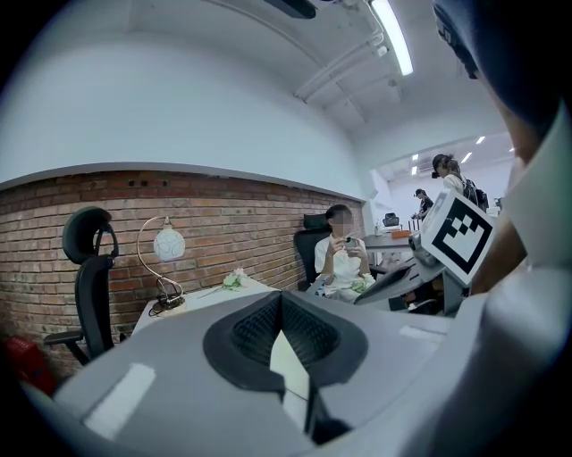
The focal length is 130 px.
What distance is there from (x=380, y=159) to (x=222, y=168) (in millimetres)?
2916

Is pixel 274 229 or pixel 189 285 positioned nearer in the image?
pixel 189 285

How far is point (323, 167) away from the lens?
1.48 metres

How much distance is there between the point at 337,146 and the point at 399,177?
15.733 feet

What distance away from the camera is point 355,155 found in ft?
8.20

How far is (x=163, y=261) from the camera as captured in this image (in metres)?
0.57

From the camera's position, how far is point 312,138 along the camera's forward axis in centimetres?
143.4

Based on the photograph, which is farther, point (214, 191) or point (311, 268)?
point (311, 268)

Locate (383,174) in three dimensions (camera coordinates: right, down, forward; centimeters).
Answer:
(410.3, -213.5, 454.6)

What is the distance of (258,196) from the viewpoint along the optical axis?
1.01 metres

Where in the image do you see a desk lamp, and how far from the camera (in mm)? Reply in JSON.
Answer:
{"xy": [167, 242], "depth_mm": 444}

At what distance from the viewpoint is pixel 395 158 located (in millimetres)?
1986

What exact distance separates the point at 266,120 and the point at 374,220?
2.57m

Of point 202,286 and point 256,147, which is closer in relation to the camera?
point 202,286

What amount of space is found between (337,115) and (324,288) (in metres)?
2.96

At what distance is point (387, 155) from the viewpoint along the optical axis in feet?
6.84

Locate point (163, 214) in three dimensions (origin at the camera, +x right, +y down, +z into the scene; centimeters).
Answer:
(-65.2, -6.7, 59.5)

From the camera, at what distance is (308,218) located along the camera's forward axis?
1.22 metres
